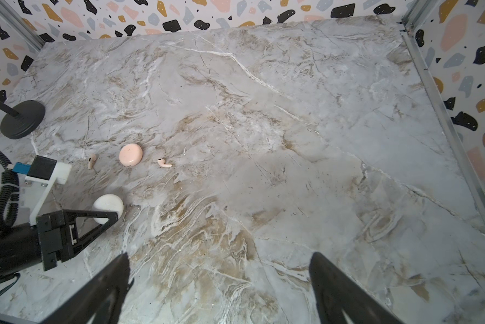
Q1. Will the fingertips go beyond the pink case near [131, 154] if the gripper is pushed forward 50 centimeters? Write 1 for yes and 0 for no.
A1. 1

Q2. Is the pink earbud located at a straight-line distance greater than 17 centimeters from the gripper's fingertips? Write 1 for yes and 0 for no.
A2. 1

Q3. To line up with the pink case near [131, 154], should the gripper slide right or left?
A3. left

